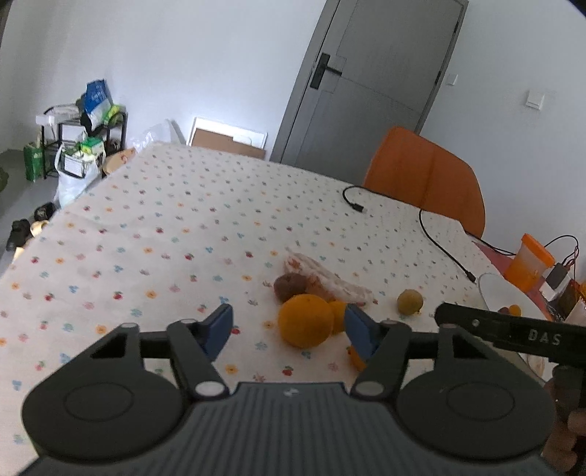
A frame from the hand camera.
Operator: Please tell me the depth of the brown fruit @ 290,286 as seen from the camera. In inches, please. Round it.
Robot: 8 in
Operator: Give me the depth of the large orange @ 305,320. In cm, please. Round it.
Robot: 17 cm
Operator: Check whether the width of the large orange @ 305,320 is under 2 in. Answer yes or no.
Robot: yes
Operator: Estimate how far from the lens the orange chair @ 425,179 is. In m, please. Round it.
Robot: 0.75 m
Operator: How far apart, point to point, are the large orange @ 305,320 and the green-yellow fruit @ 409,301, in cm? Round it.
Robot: 13 cm
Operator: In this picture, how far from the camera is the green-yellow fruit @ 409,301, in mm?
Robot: 245 mm
